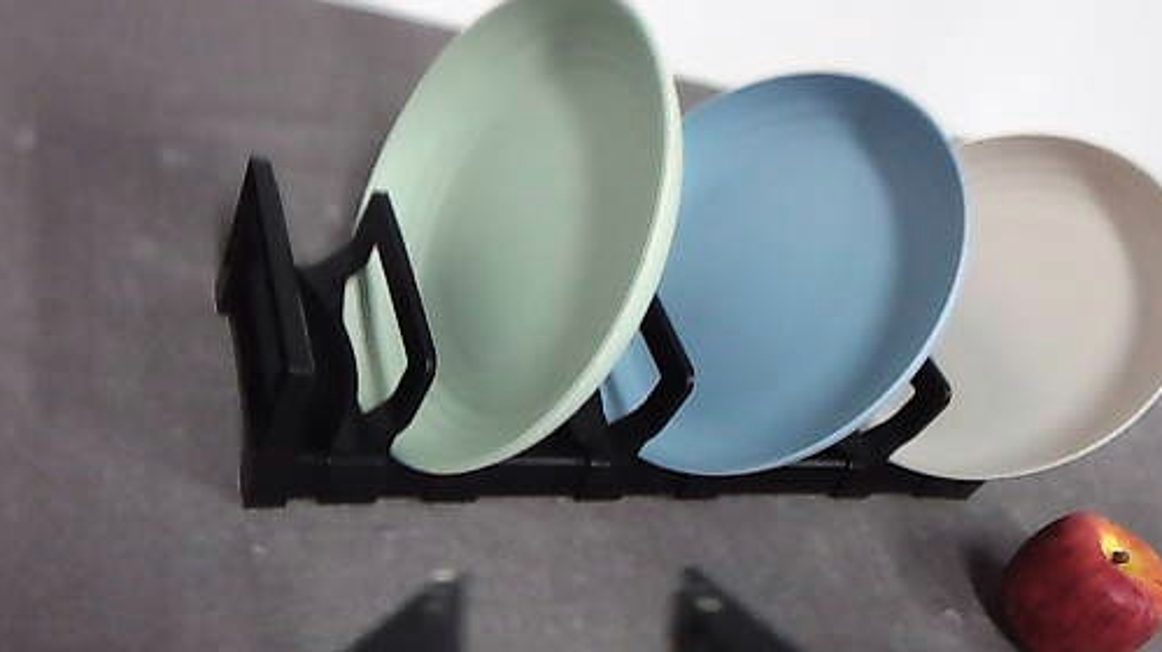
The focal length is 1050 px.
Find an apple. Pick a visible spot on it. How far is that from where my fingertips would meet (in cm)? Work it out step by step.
Where the fingertips would meet: pixel (571, 606), depth ≈ 13.3 cm
Apple: pixel (1090, 590), depth ≈ 50.5 cm
Ahead = object depth − fingertip depth = 50.5 − 13.3 = 37.2 cm
Right of the fingertips ≈ 24.6 cm
Down from the fingertips ≈ 6.7 cm
Distance = √(ahead² + right² + down²) = √(37.2² + 24.6² + 6.7²) = 45.1 cm
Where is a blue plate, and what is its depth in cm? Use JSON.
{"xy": [816, 261], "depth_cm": 49.0}
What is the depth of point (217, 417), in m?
0.438
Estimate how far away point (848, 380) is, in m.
0.447
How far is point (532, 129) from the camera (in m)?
0.452
